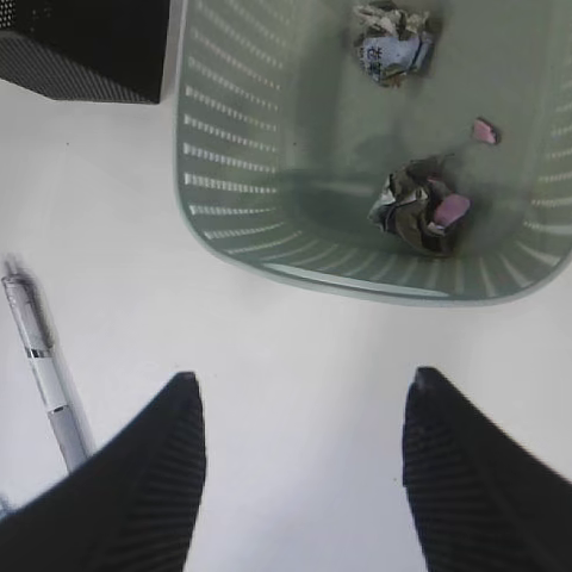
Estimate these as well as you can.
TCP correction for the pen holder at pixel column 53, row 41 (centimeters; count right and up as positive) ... -9.8, +5.6
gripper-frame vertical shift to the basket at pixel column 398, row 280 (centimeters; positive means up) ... -2.7
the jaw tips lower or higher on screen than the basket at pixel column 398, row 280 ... lower
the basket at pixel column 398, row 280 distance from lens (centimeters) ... 22.7
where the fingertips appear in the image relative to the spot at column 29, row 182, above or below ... below
